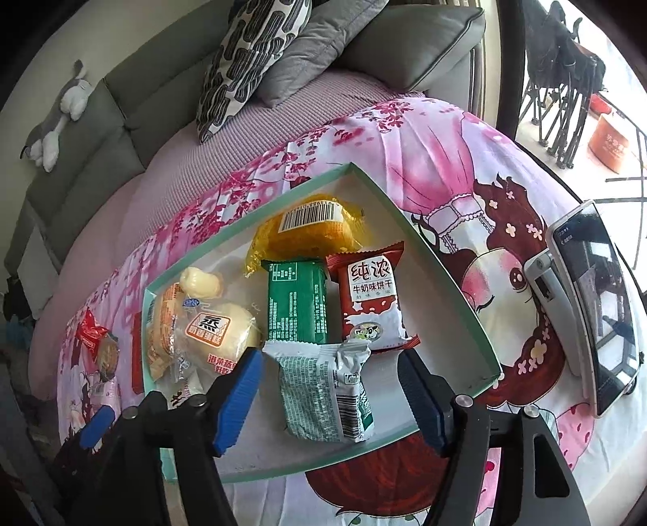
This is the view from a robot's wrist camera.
[request] Depth order question: does point 291,408 come after point 235,446 going away from the camera? True or false?
[reply] false
[request] Say how much deeper point 181,334 sits than point 475,334.
[reply] 0.033 m
[request] Calculate the distance from point 235,446 to point 181,334.
[reply] 0.107 m
[request] distance camera point 342,255
[reply] 0.186 m
[request] How distant is point 342,255 from point 475,334?
[reply] 0.112 m
